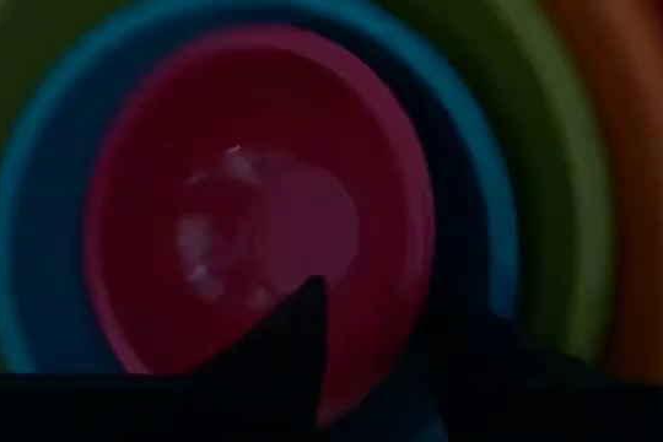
I'd like to know the vertical offset, gripper frame, from my fingers' line to the blue bowl located at x=48, y=332.
A. 2.1 centimetres up
B. 2.1 centimetres down
=> B
how far do the fingers have to go forward to get to the blue bowl located at x=48, y=332
Answer in centimeters.
=> 0.9 centimetres
Is the blue bowl located at x=48, y=332 leftward or rightward of the gripper?
A. left
B. right
=> A
